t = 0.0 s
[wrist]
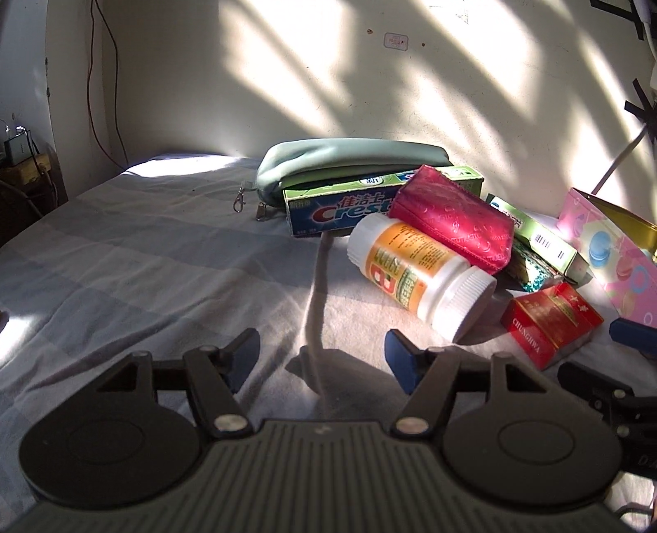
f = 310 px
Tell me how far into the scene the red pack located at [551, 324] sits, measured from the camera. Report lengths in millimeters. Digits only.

175

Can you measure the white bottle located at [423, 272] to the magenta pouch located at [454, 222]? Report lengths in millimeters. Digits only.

55

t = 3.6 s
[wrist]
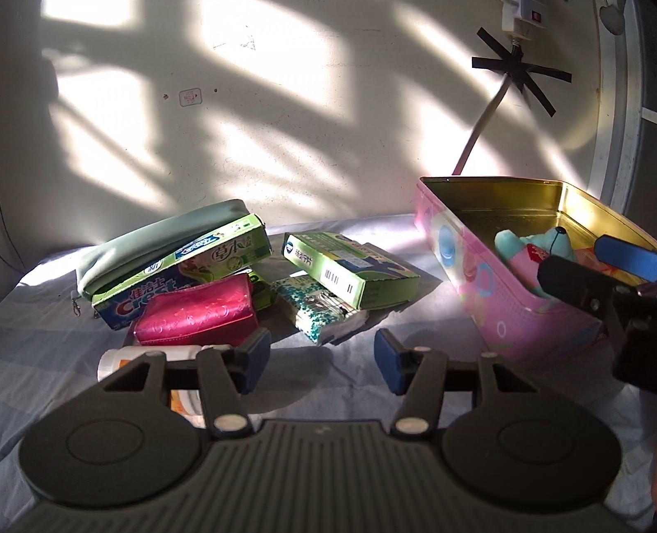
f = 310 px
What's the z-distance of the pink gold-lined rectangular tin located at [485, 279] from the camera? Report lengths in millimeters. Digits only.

233

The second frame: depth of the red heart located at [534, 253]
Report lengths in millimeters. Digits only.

243

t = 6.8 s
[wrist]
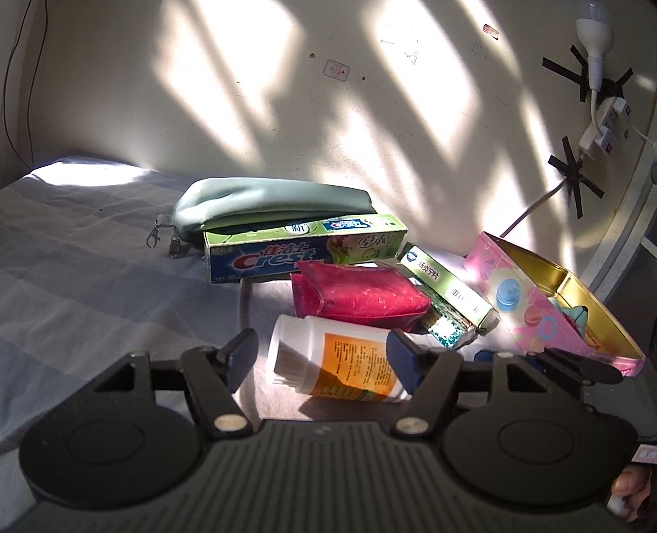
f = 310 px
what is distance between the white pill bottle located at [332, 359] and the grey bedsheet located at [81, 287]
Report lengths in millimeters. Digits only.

200

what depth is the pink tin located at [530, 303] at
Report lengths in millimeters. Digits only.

331

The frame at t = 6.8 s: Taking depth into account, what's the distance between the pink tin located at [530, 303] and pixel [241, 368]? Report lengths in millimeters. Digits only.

365

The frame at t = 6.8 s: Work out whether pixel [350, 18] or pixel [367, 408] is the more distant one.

pixel [350, 18]

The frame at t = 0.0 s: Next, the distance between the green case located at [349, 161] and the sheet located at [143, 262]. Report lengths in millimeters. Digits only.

204

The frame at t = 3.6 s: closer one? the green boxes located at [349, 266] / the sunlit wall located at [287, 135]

green boxes

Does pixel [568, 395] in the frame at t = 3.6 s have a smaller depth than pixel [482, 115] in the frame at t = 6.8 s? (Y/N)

Y

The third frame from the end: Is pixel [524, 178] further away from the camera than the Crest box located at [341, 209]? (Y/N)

Y

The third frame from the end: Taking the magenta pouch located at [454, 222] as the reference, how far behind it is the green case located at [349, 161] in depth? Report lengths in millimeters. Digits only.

53

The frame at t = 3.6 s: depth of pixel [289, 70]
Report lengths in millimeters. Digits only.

353

